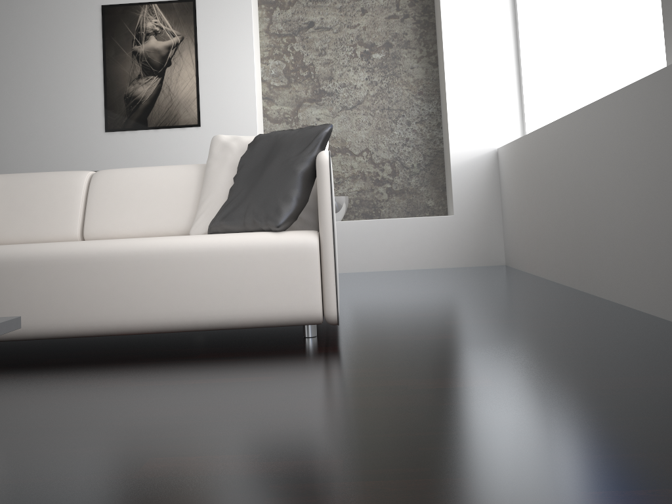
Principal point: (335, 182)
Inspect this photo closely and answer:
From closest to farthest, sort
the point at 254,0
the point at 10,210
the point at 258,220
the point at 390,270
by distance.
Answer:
the point at 258,220
the point at 10,210
the point at 390,270
the point at 254,0

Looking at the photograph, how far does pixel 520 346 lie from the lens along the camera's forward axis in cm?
176

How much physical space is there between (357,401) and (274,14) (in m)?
3.96

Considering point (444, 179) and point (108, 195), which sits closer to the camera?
point (108, 195)

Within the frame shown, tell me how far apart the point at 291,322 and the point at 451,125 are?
275 cm

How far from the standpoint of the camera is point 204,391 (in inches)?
57.5

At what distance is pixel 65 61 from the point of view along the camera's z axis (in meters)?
4.51

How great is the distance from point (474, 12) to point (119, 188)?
3.02m

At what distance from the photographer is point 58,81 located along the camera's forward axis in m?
4.50

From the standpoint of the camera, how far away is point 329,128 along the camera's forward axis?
214 cm

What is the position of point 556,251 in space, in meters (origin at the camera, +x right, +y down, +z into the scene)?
(1.20, 0.37, 3.14)

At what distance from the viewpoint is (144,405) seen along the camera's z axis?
4.49 feet

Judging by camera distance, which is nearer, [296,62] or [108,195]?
[108,195]

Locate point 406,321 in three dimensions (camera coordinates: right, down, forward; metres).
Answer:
(0.28, 0.54, 2.27)

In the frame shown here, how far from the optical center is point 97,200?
259 centimetres

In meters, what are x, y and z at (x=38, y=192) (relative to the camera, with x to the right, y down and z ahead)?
(-1.34, 0.04, 2.60)

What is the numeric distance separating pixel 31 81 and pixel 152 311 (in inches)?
131

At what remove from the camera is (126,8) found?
14.8ft

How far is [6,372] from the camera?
1.77m

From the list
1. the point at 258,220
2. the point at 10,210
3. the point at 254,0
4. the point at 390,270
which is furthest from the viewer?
the point at 254,0

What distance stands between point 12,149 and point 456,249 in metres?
3.50

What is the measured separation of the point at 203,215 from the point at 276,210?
538mm

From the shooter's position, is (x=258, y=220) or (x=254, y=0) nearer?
(x=258, y=220)
